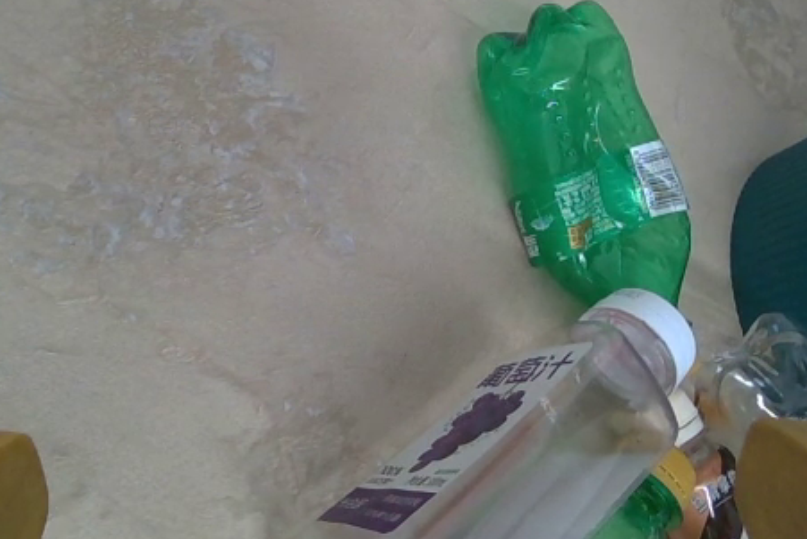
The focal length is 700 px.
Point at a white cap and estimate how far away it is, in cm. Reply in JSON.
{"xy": [645, 305], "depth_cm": 25.5}
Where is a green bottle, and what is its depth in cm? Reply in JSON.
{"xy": [596, 188], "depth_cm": 28.0}
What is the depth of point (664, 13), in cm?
39.7
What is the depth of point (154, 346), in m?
0.222
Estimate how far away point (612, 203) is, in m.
0.281
